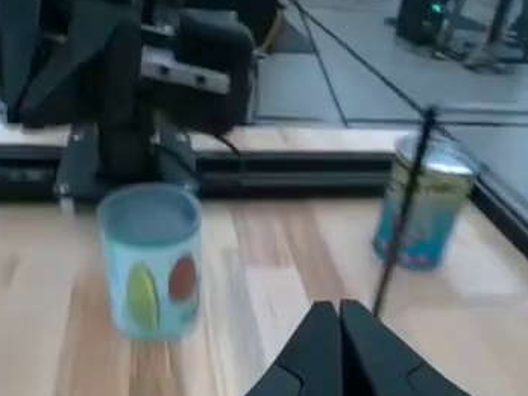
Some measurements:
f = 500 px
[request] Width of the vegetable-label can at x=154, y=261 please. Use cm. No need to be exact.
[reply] 6 centimetres
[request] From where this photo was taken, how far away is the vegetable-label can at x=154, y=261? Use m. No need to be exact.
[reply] 0.30 metres
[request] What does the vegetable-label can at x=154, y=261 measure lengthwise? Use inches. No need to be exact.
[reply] 4 inches
